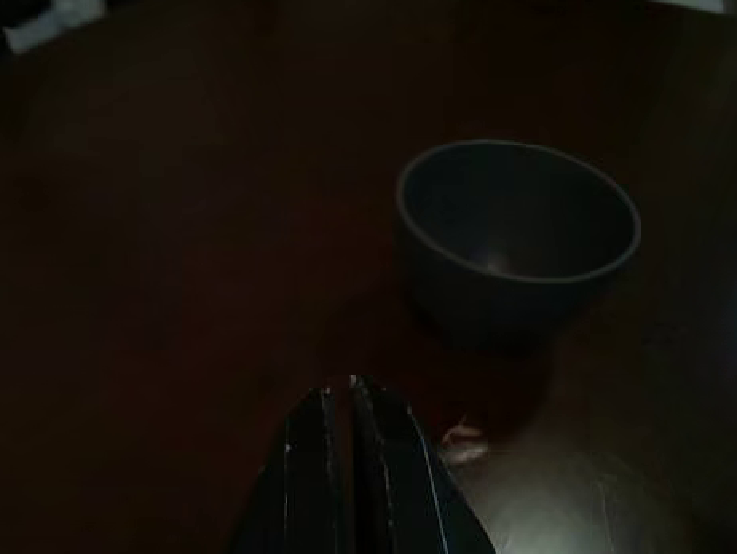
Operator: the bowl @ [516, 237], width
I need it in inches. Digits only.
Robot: 3.1
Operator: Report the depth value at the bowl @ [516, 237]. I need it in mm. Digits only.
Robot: 270
